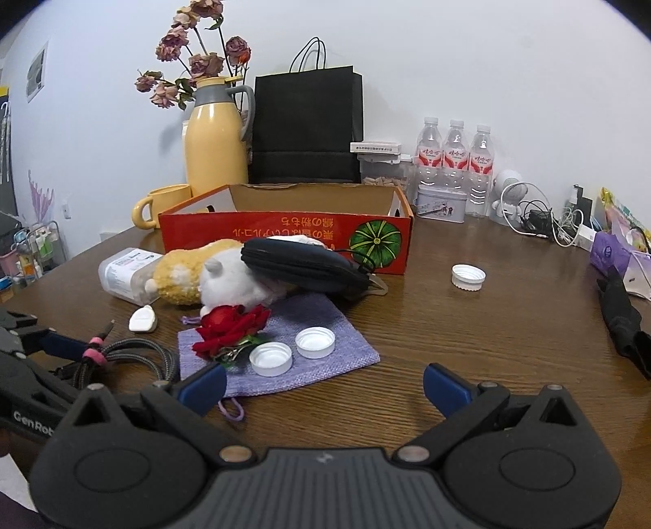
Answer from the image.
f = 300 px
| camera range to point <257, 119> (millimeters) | 622 |
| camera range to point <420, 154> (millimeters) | 604 |
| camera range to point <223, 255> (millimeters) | 215 |
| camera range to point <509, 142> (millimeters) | 559 |
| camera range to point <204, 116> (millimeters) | 507 |
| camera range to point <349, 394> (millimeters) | 190 |
